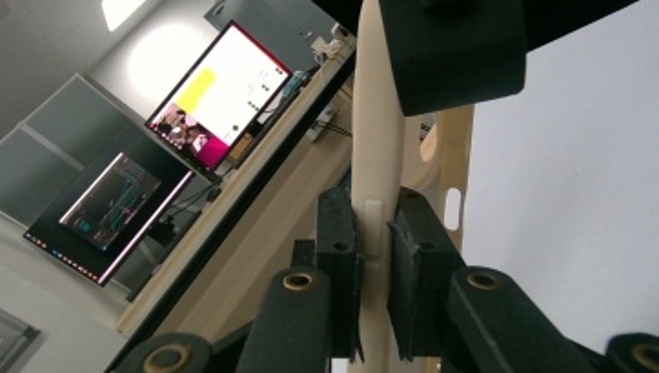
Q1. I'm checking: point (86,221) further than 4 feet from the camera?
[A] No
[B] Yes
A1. [B] Yes

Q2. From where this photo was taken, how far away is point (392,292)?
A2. 0.3 feet

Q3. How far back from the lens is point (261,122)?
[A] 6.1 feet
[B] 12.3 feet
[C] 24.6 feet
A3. [A] 6.1 feet

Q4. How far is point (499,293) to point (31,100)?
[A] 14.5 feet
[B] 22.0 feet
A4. [A] 14.5 feet

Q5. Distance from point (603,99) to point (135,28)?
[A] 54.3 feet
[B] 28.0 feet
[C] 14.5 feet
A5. [C] 14.5 feet

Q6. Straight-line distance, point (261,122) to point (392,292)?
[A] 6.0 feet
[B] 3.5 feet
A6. [A] 6.0 feet

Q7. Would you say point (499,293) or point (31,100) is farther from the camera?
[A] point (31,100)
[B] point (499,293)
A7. [A] point (31,100)

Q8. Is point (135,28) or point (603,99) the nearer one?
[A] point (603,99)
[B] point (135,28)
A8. [A] point (603,99)

